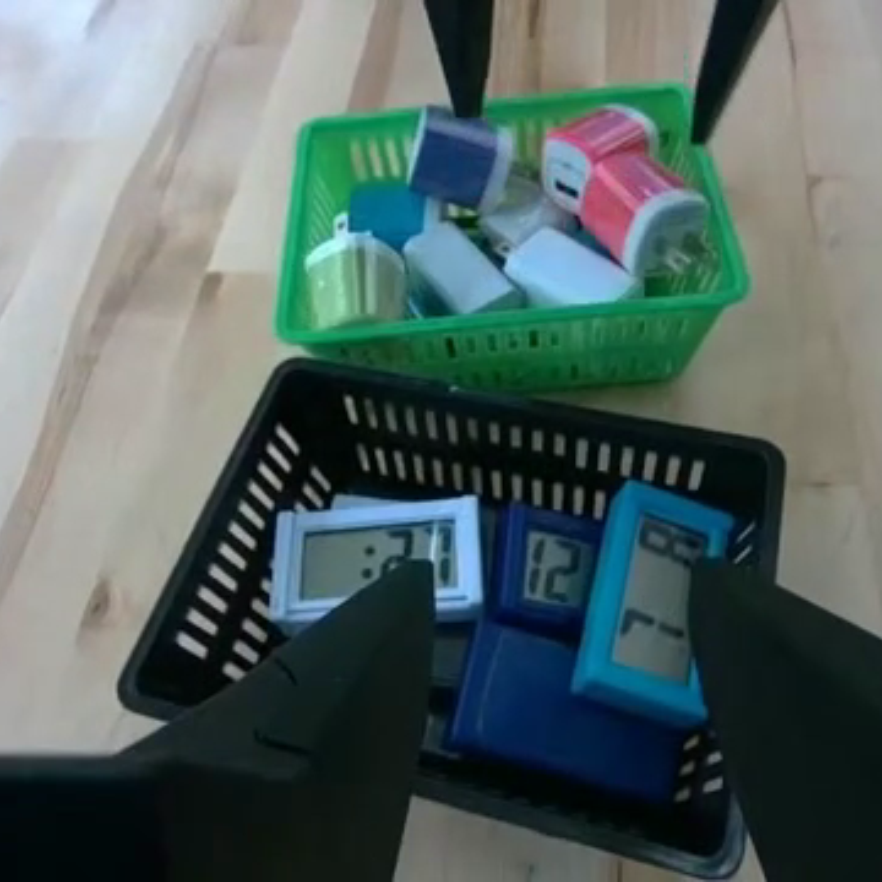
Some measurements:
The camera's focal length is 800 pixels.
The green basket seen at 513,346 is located 6 in from the end effector's fingertips.
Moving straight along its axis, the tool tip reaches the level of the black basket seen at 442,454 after 6 in.
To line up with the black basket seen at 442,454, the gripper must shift left.
